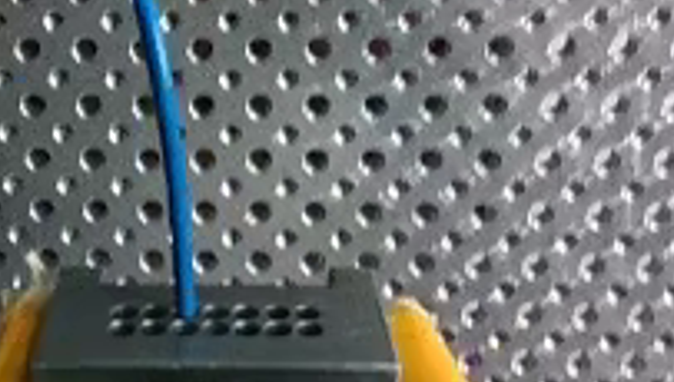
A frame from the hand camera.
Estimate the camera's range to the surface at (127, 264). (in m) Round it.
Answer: 0.37
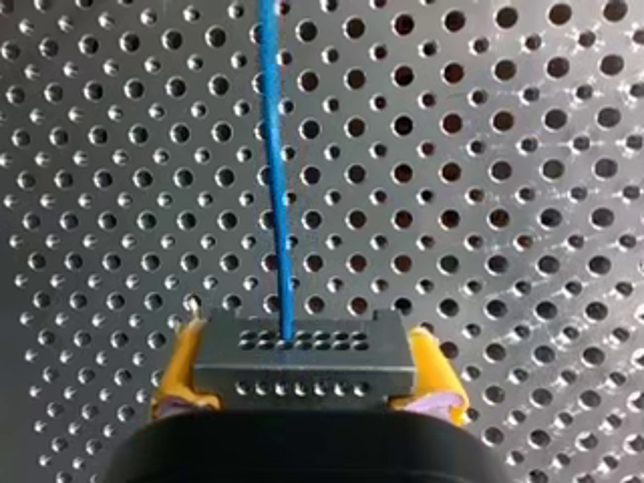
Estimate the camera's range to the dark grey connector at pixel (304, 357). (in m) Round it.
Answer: 0.11
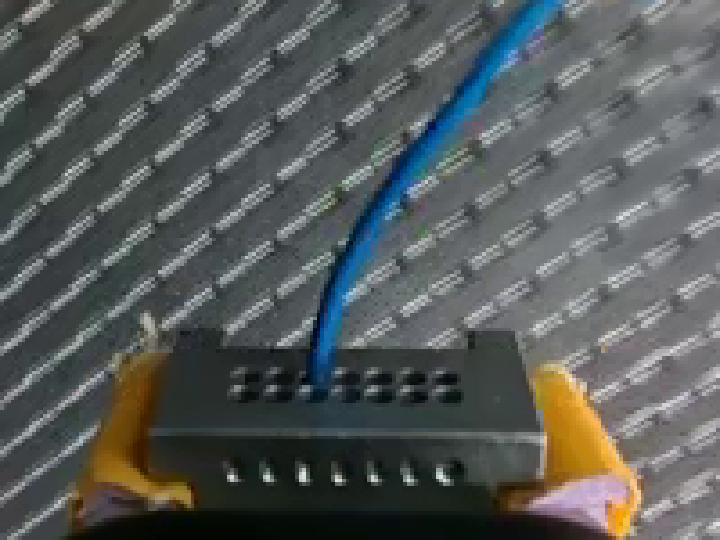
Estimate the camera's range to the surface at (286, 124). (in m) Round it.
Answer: 0.32
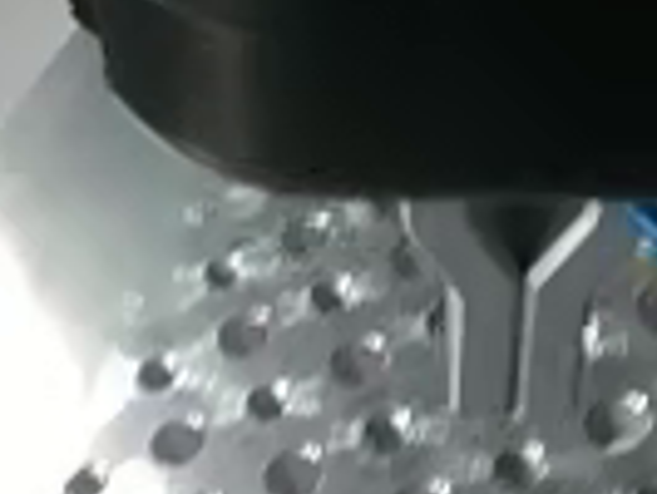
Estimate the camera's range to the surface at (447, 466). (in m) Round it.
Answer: 0.20
